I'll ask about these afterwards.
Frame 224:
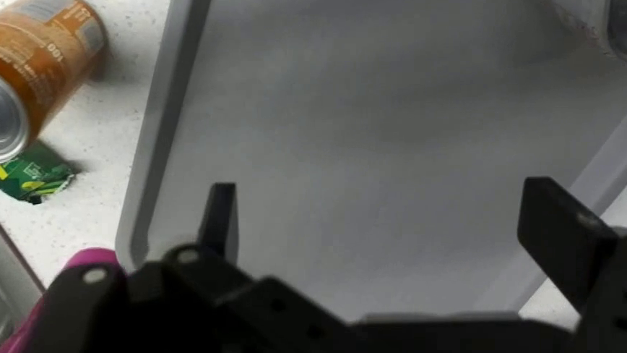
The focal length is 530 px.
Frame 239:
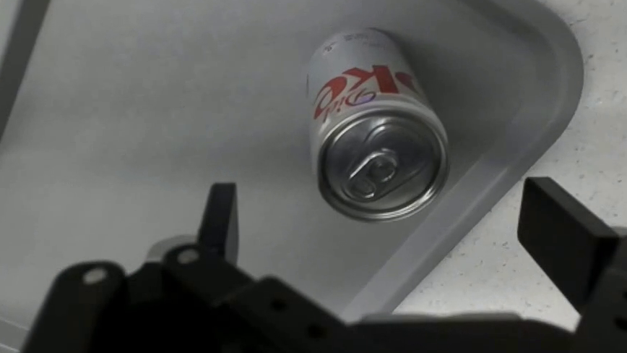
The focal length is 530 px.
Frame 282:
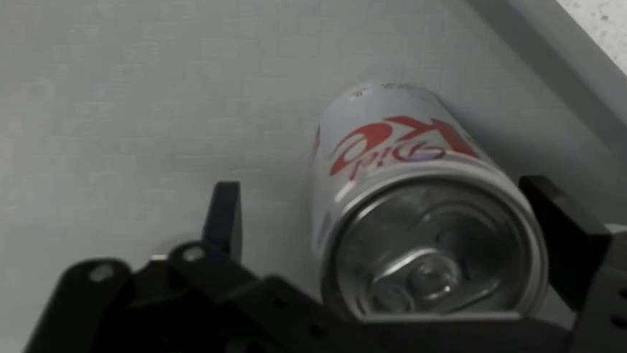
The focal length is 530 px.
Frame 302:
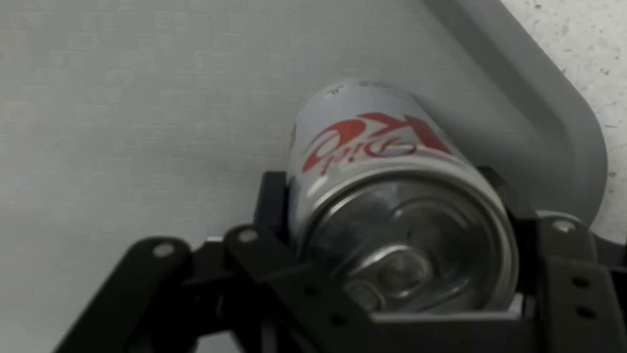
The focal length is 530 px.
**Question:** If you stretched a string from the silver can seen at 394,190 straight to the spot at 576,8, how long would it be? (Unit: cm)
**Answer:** 15.0

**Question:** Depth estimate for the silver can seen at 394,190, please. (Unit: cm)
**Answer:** 12.9

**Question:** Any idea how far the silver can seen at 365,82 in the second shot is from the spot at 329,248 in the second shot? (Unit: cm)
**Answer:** 17.6

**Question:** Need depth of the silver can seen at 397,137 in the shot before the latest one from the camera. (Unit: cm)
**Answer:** 15.6

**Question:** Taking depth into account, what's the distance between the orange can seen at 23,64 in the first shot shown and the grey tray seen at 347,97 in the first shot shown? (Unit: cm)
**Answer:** 18.6

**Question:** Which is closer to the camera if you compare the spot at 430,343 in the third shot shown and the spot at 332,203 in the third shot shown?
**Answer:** spot at 430,343 in the third shot shown

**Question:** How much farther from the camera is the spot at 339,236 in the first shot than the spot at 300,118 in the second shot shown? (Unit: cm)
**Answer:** 7.7

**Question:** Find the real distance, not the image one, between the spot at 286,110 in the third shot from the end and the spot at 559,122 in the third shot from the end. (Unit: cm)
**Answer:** 15.9

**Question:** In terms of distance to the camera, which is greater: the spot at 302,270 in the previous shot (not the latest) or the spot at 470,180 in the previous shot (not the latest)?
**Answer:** spot at 302,270 in the previous shot (not the latest)

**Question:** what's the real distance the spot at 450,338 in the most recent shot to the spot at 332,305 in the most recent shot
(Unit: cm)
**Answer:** 2.2

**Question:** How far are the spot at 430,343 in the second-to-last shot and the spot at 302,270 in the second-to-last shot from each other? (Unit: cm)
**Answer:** 16.7

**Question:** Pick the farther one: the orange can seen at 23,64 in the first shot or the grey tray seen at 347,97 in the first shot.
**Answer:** grey tray

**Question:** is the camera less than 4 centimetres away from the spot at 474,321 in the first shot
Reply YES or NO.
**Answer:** NO

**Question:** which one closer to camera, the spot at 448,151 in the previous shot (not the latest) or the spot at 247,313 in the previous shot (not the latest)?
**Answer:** spot at 247,313 in the previous shot (not the latest)

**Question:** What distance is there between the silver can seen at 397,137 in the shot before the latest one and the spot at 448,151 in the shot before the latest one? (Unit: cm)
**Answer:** 1.7

